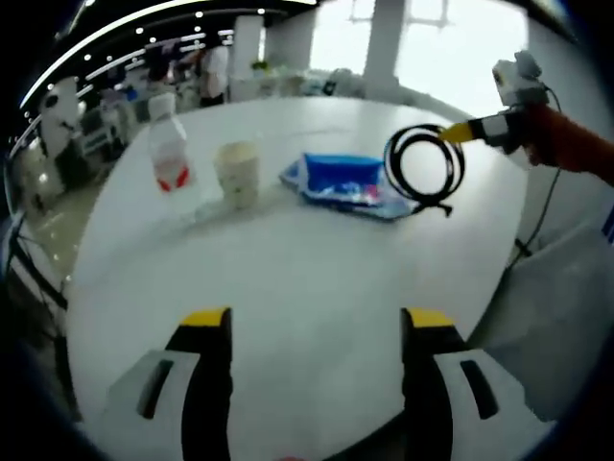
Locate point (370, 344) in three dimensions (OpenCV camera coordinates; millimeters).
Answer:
(52, 110, 163)

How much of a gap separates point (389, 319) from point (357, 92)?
2577mm

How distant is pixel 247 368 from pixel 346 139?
547mm

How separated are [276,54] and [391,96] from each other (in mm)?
4170

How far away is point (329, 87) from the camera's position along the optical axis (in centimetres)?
215.0

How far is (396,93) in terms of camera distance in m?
1.42

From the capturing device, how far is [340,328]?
0.17m

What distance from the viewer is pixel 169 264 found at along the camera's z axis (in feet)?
0.64

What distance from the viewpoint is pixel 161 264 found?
193mm

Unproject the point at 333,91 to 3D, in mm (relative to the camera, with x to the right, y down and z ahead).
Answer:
(216, -1580, 2029)

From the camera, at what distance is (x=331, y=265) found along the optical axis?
0.739ft

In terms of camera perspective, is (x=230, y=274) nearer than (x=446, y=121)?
Yes

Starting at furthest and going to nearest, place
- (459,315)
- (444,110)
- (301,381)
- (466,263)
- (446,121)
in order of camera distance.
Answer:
(444,110) → (446,121) → (466,263) → (459,315) → (301,381)

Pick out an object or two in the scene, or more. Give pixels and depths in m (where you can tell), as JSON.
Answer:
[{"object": "black cable coil", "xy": [424, 167]}, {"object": "table", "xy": [288, 279], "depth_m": 0.208}]

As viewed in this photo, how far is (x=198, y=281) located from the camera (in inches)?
7.40

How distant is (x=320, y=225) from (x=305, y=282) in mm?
89

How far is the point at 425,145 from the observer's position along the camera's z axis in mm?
626

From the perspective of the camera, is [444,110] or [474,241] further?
[444,110]
